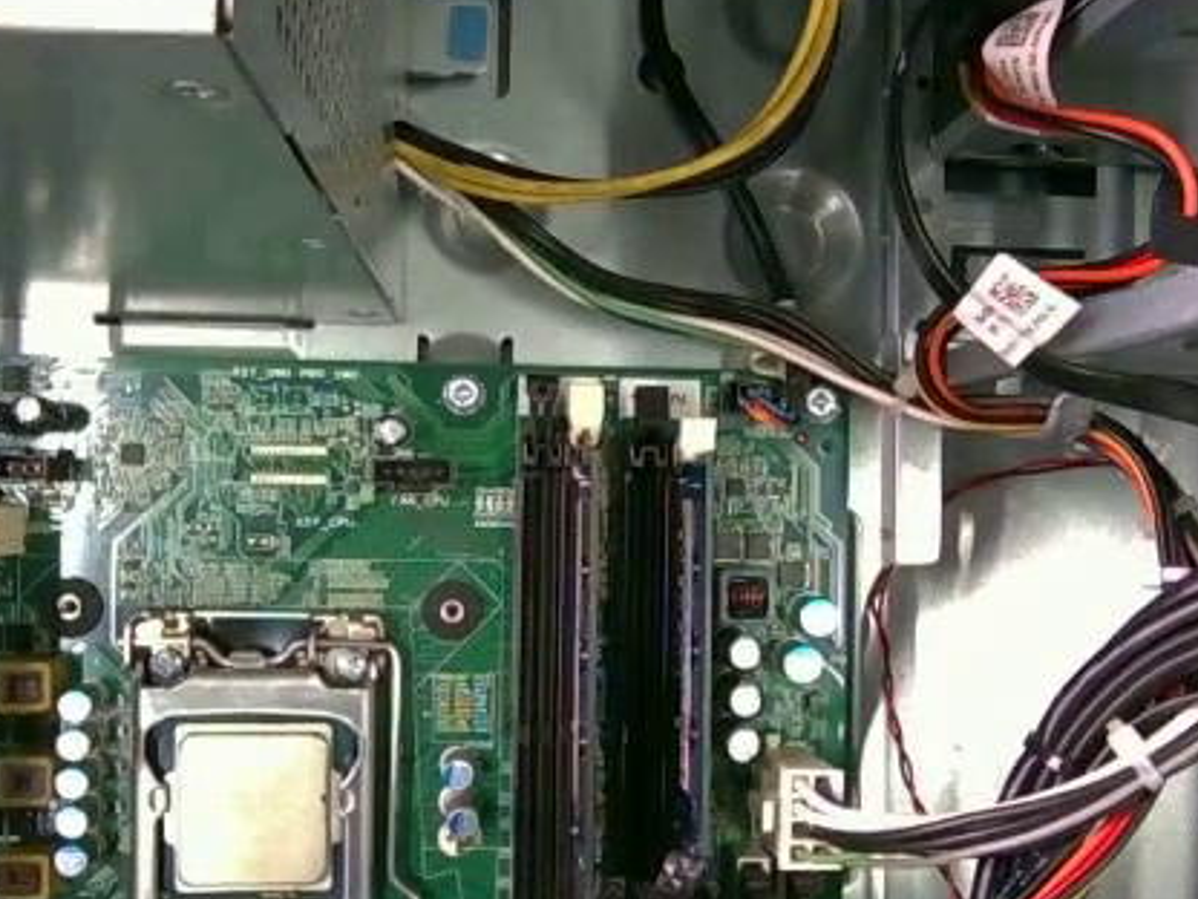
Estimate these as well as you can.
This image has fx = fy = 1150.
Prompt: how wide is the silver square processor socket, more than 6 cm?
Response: No

